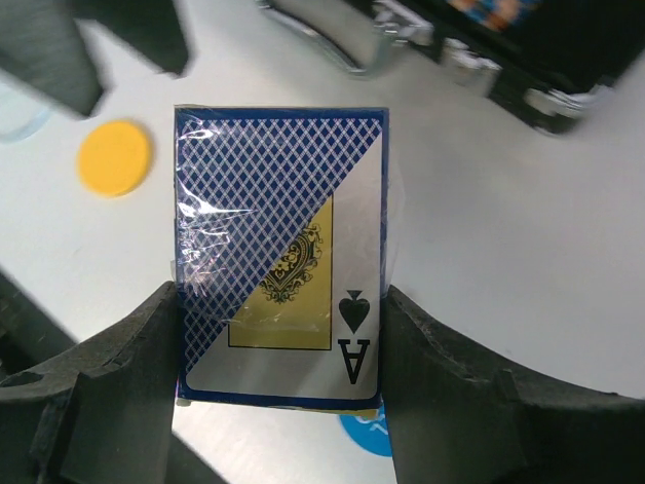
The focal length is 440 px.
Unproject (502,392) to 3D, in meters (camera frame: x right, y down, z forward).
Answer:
(0.026, 0.022, 0.067)

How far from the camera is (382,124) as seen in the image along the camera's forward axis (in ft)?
0.426

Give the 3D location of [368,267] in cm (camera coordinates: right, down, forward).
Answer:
(1.3, 0.7, 13.0)

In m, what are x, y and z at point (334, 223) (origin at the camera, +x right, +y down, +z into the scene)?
(0.003, -0.005, 0.130)

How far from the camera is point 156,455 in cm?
10.3

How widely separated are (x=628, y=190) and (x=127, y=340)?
9.74 inches

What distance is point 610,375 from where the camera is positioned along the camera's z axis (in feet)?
0.713

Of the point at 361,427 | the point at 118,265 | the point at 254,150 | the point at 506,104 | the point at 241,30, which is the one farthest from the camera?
the point at 241,30

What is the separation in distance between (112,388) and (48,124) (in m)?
0.277

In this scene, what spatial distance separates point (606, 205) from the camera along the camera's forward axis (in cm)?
23.4

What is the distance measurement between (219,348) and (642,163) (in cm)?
23.2

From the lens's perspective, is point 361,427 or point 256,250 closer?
point 256,250

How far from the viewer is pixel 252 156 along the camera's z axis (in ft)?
0.425

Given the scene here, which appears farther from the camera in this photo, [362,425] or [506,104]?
[506,104]

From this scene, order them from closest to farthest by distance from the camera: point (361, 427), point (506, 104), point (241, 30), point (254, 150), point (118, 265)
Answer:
point (254, 150)
point (361, 427)
point (506, 104)
point (118, 265)
point (241, 30)

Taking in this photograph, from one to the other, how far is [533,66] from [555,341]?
0.132m

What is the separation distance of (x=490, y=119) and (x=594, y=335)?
0.401ft

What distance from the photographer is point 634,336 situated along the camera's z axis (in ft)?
0.722

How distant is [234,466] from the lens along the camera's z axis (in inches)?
8.92

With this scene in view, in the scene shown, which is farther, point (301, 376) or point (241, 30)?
point (241, 30)

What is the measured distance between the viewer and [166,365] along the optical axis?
0.110 metres

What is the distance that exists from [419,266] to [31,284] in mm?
234

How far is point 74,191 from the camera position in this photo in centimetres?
27.1
